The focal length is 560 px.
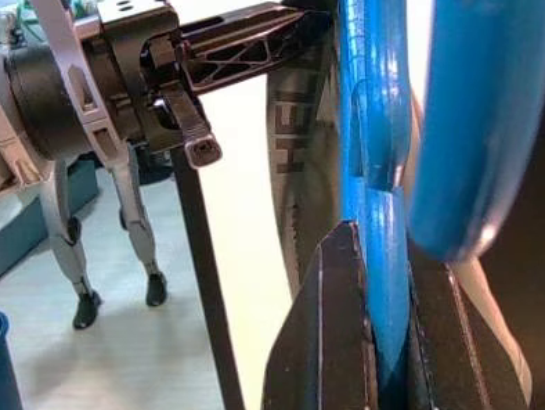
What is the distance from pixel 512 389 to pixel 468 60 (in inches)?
1.57

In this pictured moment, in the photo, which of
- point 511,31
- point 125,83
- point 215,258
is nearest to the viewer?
point 511,31

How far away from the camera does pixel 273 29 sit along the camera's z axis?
22.2 centimetres

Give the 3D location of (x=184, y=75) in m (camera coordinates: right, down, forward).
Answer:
(-0.035, -0.052, 0.226)

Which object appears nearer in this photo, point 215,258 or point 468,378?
point 468,378

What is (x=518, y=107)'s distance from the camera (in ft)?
0.215

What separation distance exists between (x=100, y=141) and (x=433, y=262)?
0.178 m

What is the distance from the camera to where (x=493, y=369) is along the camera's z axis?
68 mm

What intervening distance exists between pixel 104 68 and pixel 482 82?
0.183 meters

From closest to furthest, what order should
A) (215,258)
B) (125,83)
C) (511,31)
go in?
(511,31), (125,83), (215,258)

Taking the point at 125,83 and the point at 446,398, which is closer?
the point at 446,398

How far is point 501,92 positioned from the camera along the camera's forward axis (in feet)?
0.212

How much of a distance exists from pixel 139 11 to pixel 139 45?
0.044 ft

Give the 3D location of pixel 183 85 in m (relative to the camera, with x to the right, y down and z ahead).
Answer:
(-0.036, -0.048, 0.228)

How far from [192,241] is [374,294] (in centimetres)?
75.9

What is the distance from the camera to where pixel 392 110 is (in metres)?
0.083

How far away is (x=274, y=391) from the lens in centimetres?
7.1

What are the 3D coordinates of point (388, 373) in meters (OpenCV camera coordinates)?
(0.015, 0.021, 0.072)

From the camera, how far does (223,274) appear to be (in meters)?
0.836

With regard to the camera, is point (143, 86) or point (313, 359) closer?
point (313, 359)

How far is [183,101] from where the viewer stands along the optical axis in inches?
8.87

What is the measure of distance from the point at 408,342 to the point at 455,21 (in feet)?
0.133

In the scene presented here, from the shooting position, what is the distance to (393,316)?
0.073m
